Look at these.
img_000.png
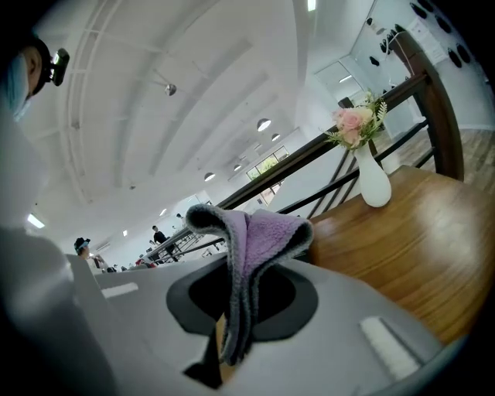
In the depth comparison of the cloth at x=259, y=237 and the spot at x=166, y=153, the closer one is the cloth at x=259, y=237.
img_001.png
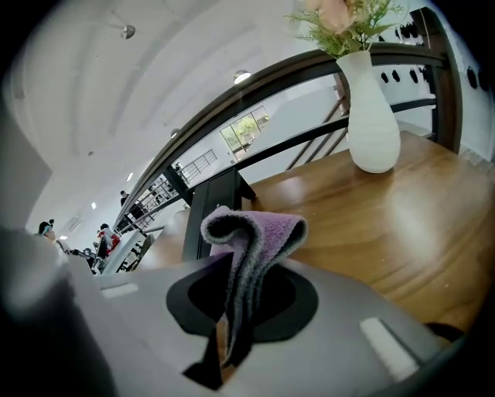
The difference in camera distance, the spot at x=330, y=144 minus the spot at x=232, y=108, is 112 cm.
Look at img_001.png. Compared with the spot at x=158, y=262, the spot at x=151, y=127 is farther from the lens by 343 cm.
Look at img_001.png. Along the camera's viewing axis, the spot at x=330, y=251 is 16 cm out.
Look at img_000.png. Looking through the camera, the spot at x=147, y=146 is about 328 cm away.
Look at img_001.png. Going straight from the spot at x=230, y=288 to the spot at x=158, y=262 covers 45 cm.
